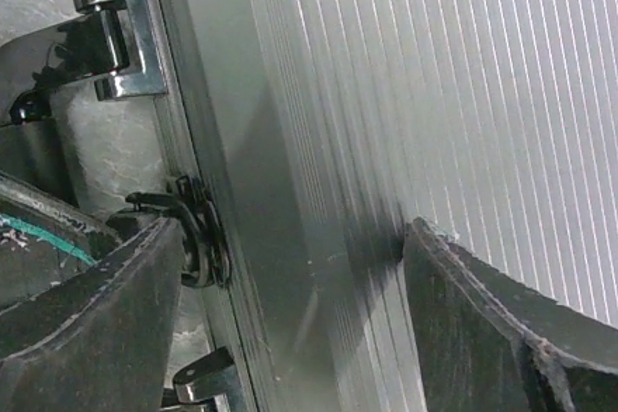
How much approach distance remains between the fingertips and the small black latch at (187, 204)? -> approx. 16 mm
Is the gripper pointing at the small black latch at (187, 204) tightly enough, meaning within 20 mm? Reply YES or NO. -> NO
